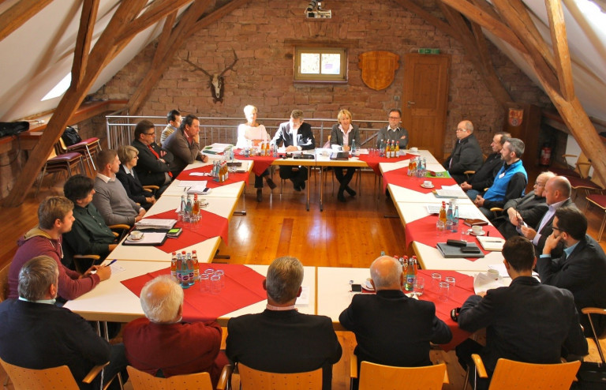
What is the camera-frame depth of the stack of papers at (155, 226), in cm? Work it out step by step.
Opposite edges: (134, 224), (174, 226)
Real span parallel to the image plane: about 32.6 cm
Span in the image = sqrt((174 - 134)^2 + (226 - 224)^2) = 40 px
Focal length: about 550 px
Depth = focal length * real span / span in the image = 550 * 32.6 / 40 = 448.2 cm
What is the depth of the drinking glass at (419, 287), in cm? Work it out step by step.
Opposite edges: (420, 276), (417, 296)
Real span parallel to the image plane: about 13.1 cm
Span in the image = sqrt((420 - 417)^2 + (296 - 276)^2) = 20 px
Depth = focal length * real span / span in the image = 550 * 13.1 / 20 = 360.2 cm
